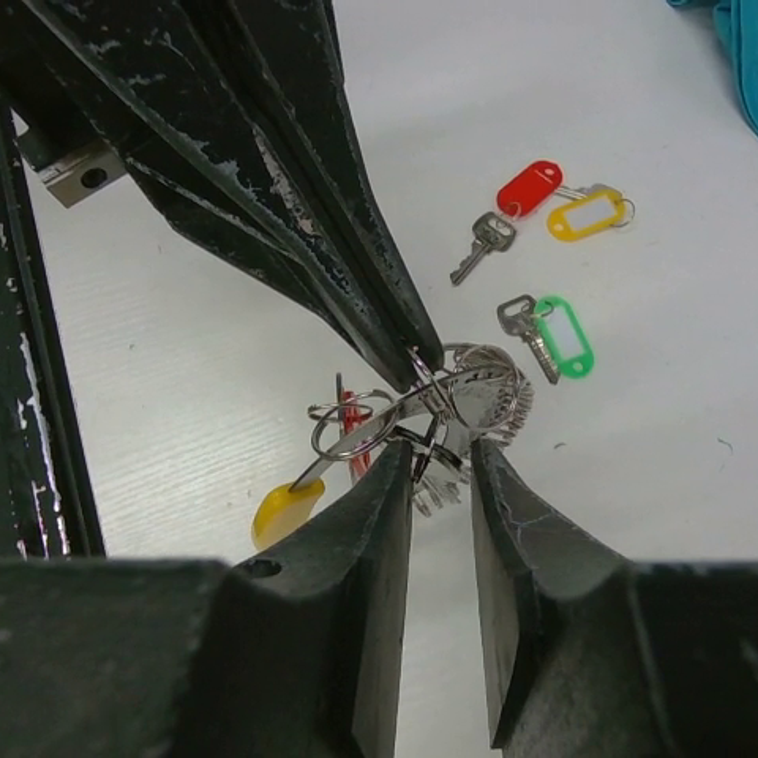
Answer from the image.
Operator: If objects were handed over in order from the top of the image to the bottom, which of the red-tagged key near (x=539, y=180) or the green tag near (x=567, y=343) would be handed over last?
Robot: The green tag
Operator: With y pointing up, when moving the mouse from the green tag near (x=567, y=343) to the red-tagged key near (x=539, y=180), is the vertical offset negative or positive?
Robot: Positive
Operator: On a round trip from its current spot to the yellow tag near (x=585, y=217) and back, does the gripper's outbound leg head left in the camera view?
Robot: No
